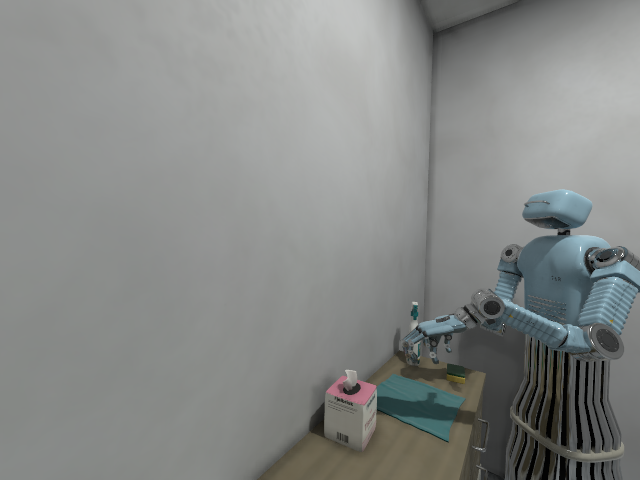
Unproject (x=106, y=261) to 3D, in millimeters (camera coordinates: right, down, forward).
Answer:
(-299, 30, 390)

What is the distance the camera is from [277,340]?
0.675 m

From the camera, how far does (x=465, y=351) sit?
159.7 centimetres

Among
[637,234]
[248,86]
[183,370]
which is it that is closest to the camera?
[183,370]

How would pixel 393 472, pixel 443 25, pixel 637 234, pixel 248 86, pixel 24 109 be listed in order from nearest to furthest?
1. pixel 24 109
2. pixel 248 86
3. pixel 393 472
4. pixel 637 234
5. pixel 443 25

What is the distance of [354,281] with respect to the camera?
98.5 centimetres

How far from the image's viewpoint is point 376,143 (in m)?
1.097

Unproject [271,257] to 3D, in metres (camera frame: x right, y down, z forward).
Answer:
(-0.113, 0.041, 0.650)

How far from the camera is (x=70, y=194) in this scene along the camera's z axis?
1.170ft

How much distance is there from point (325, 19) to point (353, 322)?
3.105 feet

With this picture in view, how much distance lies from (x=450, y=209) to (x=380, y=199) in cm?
72.4

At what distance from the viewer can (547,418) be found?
101.3 cm

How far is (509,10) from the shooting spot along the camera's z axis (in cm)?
148.5

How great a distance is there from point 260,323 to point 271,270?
121 millimetres

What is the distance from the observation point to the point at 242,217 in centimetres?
57.9

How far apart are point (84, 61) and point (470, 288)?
176.0 centimetres

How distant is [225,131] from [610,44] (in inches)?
70.73

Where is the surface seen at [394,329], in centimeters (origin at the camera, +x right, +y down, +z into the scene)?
(35.4, 42.5, 132.5)

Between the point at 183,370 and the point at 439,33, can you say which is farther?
the point at 439,33

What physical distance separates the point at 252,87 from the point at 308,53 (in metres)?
0.252

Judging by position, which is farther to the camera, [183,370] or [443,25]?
[443,25]

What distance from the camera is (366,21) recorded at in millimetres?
997

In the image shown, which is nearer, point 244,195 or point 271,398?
point 244,195
